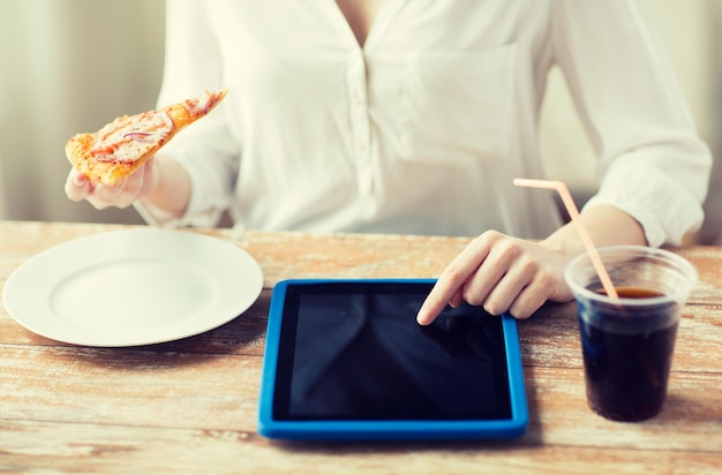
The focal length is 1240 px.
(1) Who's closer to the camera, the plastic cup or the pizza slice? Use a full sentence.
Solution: Comparing the plastic cup with the pizza slice, the nearer to the camera is the plastic cup.
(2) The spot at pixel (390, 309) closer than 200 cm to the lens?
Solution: Yep.
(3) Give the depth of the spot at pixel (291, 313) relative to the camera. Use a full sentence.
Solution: Seen from the camera, the spot at pixel (291, 313) lies at a depth of 100.2 cm.
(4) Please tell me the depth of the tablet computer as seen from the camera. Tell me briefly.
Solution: The tablet computer is at a depth of 92.6 cm.
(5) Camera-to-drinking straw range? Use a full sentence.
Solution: In this image, the depth of the drinking straw is roughly 87.7 cm.
